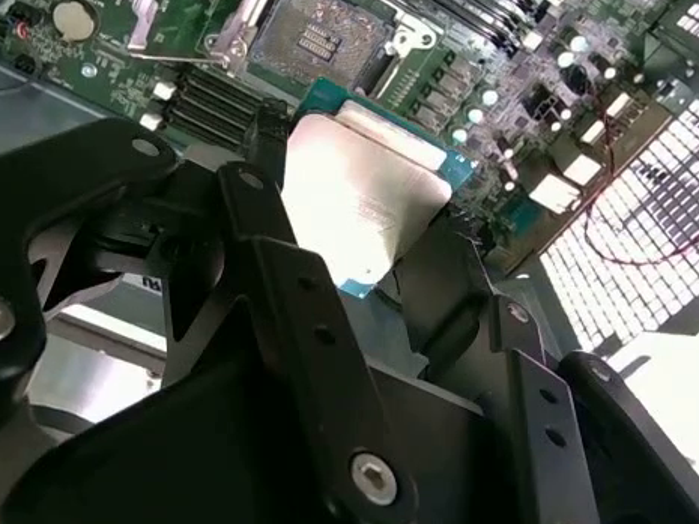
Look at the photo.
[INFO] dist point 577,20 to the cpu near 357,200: 8.5 in.
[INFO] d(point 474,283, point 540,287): 8.7 in.
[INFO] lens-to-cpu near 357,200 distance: 5.8 in.
